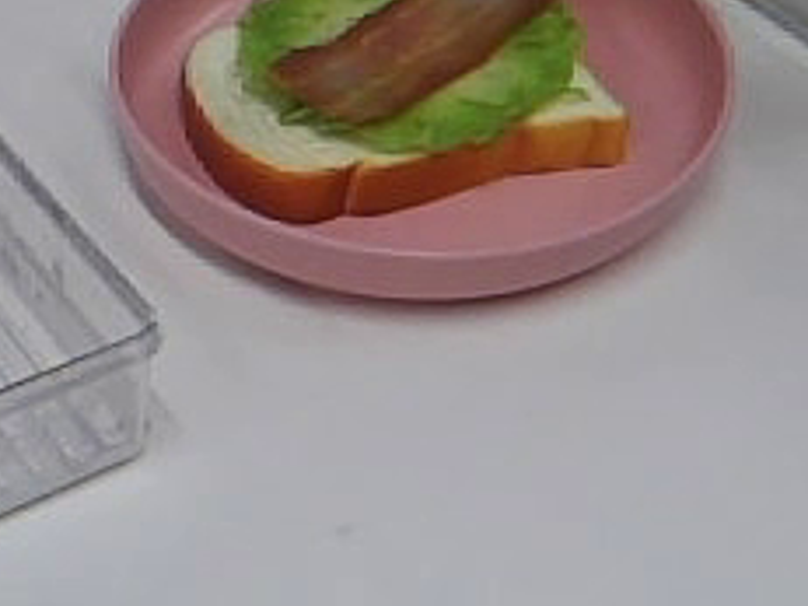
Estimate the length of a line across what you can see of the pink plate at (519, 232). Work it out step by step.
Real size ≈ 20.5 cm
Opposite edges: (117, 98), (729, 98)
Size in pixels = 729 - 117 = 612 px
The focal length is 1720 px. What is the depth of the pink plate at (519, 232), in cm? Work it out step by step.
Depth = focal length × real size / size in pixels = 1720 × 20.5 / 612 = 57.6 cm
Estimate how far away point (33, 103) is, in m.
0.625
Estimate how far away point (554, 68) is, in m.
0.581
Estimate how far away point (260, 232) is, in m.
0.540
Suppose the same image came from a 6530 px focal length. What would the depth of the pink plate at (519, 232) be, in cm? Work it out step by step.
Depth = focal length × real size / size in pixels = 6530 × 20.5 / 612 = 218.7 cm
